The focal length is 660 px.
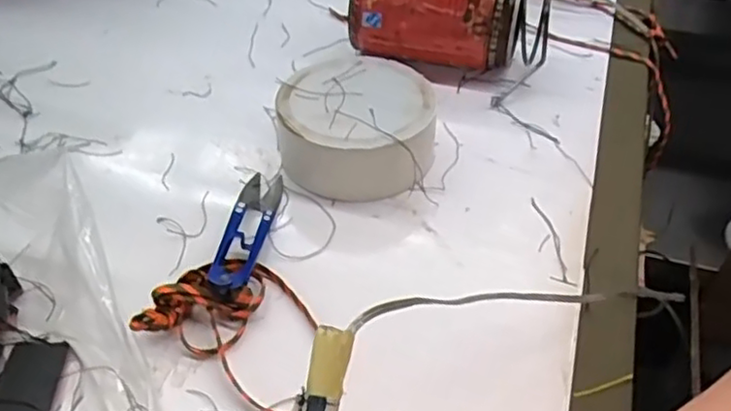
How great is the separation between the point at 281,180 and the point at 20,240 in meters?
0.139

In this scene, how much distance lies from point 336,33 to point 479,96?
12.9 centimetres

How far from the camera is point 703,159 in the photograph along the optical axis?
1179mm

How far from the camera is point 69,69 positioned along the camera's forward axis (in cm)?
47.0

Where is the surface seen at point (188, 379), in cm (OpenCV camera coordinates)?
(-7.6, 7.5, 28.4)

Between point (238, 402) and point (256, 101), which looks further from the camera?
point (256, 101)

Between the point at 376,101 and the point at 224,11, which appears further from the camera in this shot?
the point at 224,11

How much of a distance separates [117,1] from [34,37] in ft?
0.270

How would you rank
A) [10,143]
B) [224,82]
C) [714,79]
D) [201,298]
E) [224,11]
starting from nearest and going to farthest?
[201,298] < [10,143] < [224,82] < [224,11] < [714,79]

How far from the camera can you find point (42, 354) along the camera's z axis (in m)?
0.289

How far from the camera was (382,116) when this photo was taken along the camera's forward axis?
1.182ft

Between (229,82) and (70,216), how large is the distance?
0.607ft

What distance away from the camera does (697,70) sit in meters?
1.458

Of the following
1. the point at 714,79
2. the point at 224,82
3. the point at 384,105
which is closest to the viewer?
the point at 384,105

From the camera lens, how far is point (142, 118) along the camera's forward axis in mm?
427

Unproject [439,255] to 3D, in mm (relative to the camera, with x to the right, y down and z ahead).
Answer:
(38, 26, 337)

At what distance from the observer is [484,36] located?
43.0cm

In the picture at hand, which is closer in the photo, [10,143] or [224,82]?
[10,143]

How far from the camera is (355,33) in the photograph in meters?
0.460

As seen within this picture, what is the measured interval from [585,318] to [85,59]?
38.6 centimetres

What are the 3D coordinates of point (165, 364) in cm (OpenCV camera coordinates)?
(-8.8, 7.0, 29.0)

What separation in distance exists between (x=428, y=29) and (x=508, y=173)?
0.395ft

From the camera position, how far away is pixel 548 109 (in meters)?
0.432
